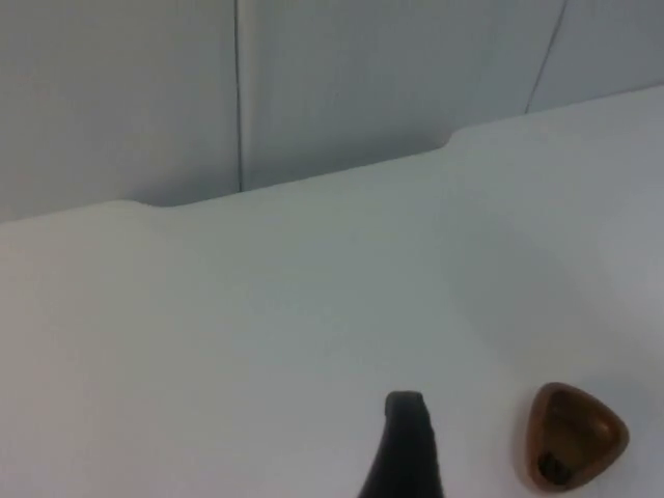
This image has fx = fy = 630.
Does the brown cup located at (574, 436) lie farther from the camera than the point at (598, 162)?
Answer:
no
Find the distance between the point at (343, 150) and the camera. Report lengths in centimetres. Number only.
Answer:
75.4
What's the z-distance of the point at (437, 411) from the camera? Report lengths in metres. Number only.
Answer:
0.526
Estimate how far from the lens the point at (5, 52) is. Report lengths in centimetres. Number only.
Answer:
50.2
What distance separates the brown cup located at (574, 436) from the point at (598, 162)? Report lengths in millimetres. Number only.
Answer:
416
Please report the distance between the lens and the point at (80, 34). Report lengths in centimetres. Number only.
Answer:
51.8
